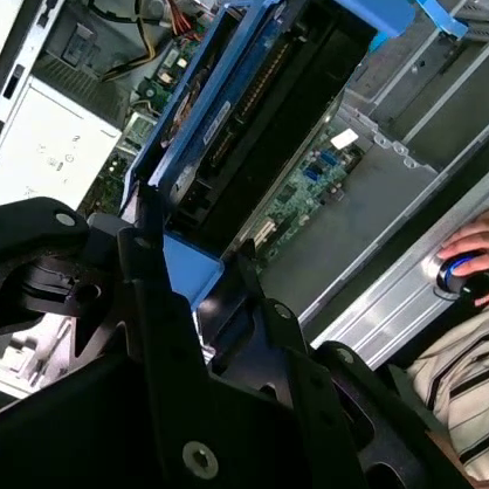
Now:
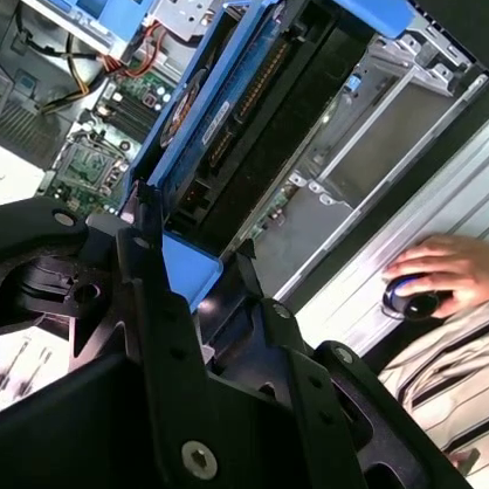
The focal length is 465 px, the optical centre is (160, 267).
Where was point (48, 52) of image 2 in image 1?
[111, 17]
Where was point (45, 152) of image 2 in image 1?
[115, 115]
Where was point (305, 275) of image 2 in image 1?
[383, 244]
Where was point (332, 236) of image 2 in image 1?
[415, 202]
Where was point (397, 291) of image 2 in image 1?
[453, 271]
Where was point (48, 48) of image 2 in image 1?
[110, 13]
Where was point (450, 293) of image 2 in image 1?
out of view
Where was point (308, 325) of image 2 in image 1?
[356, 308]
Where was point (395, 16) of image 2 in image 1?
moved
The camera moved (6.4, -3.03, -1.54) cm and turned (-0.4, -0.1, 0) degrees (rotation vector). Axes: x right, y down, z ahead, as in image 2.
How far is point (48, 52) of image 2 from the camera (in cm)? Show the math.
Match in image 1: (111, 17)
Lens distortion: small
With the camera's turn undone = (111, 17) rotated by (0.4, 0.1, 0) degrees = (112, 13)
Shift in x = 112 - 48 = 64 px
Pixels from centre = 112 - 160 = -48 px
Depth = (focal length * move right - pixels from centre * move ahead) / shift = (465 * 6.4 - (-48) * (-1.54)) / 64 = (2976 - 73.92) / 64 = 2902.08 / 64 = 45.3 cm
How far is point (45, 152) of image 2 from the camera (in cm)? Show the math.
Match in image 1: (115, 115)
Lens distortion: small
With the camera's turn undone = (115, 115) rotated by (0.4, 0.1, 0) degrees = (116, 111)
Shift in x = 116 - 45 = 71 px
Pixels from centre = 116 - 160 = -44 px
Depth = (focal length * move right - pixels from centre * move ahead) / shift = (465 * 6.4 - (-44) * (-1.54)) / 71 = (2976 - 67.76) / 71 = 2908.24 / 71 = 41.0 cm
